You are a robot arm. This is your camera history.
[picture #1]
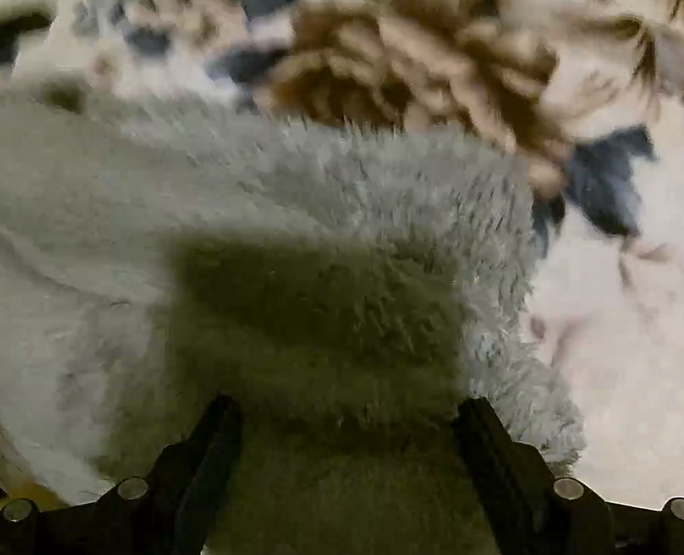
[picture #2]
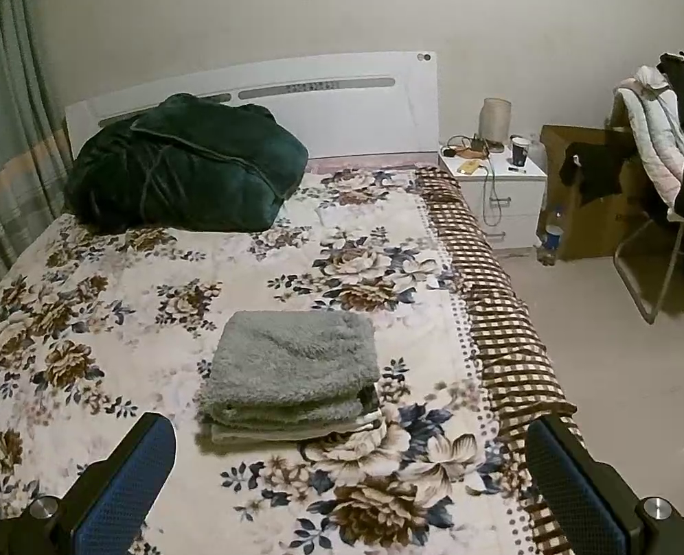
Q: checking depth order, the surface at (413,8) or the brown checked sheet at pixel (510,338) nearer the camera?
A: the brown checked sheet at pixel (510,338)
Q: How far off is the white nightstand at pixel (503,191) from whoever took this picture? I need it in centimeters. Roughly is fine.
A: about 189 centimetres
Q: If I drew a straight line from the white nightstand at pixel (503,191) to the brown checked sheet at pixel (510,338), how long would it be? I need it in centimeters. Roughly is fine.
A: about 113 centimetres
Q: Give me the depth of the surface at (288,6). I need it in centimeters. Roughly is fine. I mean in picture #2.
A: about 168 centimetres
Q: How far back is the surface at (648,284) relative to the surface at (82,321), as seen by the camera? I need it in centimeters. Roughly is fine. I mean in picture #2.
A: about 75 centimetres
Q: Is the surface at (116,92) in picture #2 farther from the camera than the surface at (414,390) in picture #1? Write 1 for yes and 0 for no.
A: 1
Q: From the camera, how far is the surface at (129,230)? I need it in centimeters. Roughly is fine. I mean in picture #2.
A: about 154 centimetres
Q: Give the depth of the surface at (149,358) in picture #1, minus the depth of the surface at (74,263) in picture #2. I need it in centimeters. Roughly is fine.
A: -126 centimetres
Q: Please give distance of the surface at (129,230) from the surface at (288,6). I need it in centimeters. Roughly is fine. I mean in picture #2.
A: about 124 centimetres
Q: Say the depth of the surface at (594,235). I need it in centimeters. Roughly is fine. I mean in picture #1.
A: about 9 centimetres
